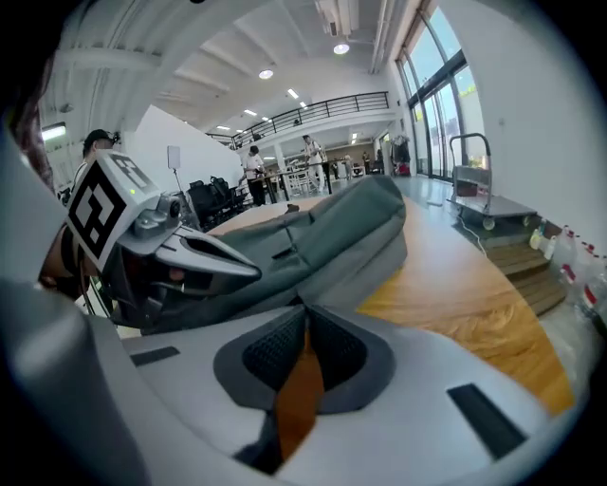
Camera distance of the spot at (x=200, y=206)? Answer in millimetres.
2837 millimetres

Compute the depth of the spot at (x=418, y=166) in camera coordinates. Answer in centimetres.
388.1 centimetres

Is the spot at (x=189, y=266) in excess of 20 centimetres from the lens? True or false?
false

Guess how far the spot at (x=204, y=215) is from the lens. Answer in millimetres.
3002 millimetres

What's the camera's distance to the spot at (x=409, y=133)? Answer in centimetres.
354.7 centimetres

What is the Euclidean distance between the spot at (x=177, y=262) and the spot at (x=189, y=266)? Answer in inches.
0.4 inches

